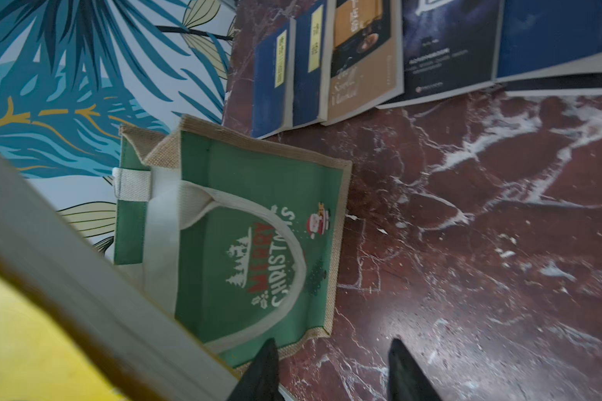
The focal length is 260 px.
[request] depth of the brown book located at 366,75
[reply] 35.7 cm
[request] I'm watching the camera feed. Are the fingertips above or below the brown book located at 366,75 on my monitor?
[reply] below
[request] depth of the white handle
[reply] 23.3 cm
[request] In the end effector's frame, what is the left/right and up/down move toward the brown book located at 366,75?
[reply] 4.6 cm right / 7.4 cm up
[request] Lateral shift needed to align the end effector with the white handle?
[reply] 11.7 cm left
